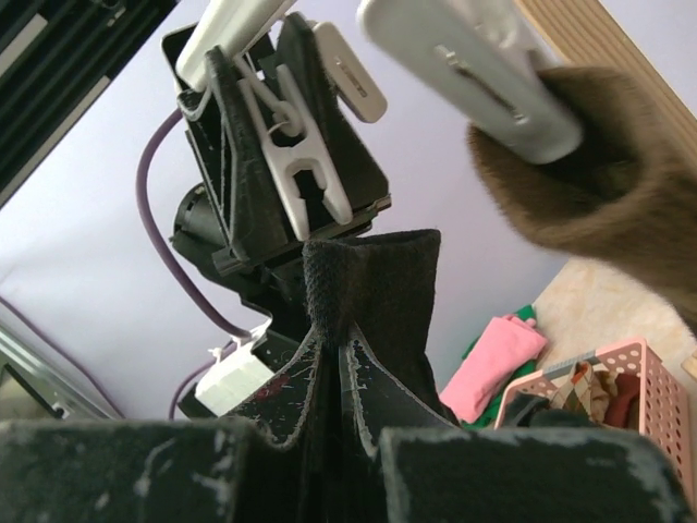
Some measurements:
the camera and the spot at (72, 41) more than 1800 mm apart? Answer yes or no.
Yes
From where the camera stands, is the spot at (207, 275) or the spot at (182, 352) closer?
The spot at (207, 275)
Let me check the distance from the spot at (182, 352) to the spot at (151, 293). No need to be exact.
134 mm
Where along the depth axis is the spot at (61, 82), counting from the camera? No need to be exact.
2398 mm
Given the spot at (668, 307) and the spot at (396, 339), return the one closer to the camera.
The spot at (396, 339)
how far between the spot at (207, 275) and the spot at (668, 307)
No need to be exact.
622 mm
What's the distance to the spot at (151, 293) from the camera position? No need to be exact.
948 mm
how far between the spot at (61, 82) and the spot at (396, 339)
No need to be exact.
2845 mm
